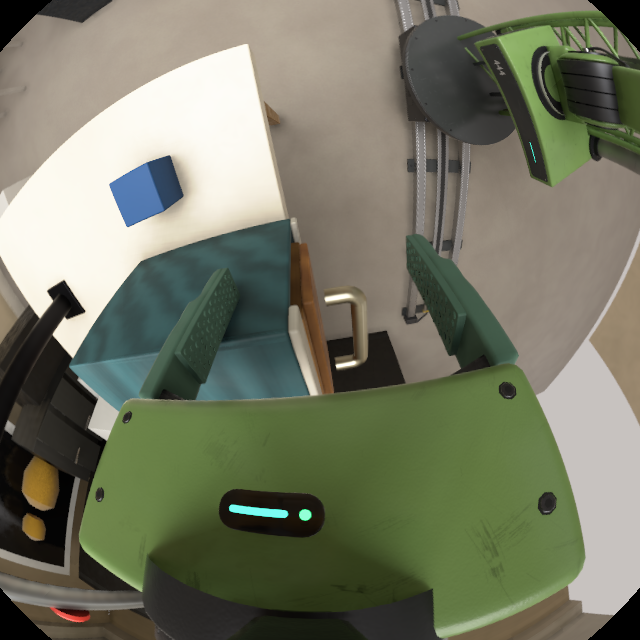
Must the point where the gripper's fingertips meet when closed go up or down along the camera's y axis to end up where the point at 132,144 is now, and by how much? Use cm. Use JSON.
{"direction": "up", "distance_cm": 15.1}

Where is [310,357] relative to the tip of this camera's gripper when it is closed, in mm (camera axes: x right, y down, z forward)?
(-4, 55, 18)

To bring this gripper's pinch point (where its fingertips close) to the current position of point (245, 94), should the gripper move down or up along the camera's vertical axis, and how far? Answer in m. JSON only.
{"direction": "up", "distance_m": 0.174}

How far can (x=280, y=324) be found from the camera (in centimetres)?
13.2

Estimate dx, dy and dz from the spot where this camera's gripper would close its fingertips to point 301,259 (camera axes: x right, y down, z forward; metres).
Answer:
(-0.014, -0.020, 0.067)

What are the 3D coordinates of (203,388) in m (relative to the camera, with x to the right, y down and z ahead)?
(-0.081, 0.047, 0.157)

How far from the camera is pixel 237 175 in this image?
0.697ft

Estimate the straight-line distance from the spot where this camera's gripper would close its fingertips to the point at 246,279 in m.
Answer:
0.06

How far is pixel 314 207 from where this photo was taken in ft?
3.23

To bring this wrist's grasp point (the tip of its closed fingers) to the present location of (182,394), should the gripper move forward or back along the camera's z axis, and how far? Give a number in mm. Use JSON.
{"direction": "back", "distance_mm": 52}

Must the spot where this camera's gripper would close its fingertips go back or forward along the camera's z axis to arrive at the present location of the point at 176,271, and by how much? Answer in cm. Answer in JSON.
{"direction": "forward", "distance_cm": 6.3}

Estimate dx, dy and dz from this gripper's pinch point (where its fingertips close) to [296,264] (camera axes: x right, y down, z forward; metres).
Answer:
(-0.018, -0.016, 0.068)

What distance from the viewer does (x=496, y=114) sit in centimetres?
49.5

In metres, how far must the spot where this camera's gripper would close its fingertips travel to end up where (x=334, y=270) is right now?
1.09

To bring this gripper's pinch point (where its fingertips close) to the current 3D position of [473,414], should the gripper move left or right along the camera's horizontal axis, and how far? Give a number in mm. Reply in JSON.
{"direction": "right", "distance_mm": 30}

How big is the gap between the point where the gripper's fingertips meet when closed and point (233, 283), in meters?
0.05

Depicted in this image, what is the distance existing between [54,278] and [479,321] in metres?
0.52

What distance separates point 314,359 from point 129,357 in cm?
13.6

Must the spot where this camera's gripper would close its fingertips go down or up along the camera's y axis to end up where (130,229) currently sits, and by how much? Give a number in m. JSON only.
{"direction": "up", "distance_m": 0.077}

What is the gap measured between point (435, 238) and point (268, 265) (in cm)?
114.4
